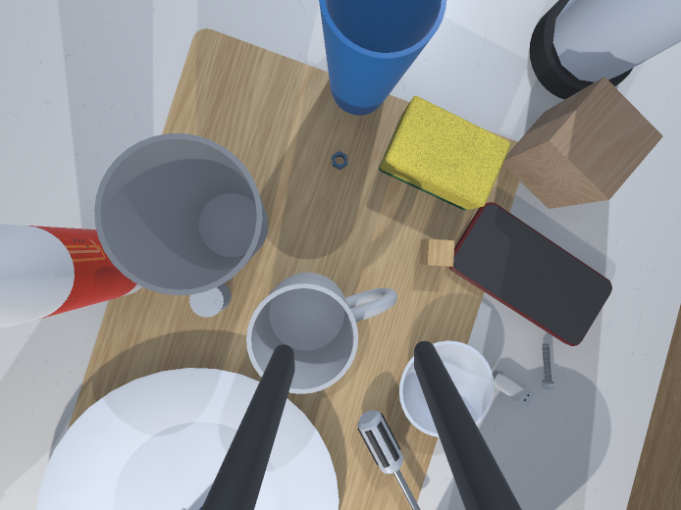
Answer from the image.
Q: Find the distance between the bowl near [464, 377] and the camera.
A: 0.294 m.
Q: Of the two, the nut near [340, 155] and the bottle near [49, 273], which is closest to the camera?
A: The bottle.
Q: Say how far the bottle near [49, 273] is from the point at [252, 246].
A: 0.105 m.
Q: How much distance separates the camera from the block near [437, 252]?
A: 0.269 m.
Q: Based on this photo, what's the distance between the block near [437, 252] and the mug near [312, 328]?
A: 0.124 m.
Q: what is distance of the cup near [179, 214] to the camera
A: 0.242 m.
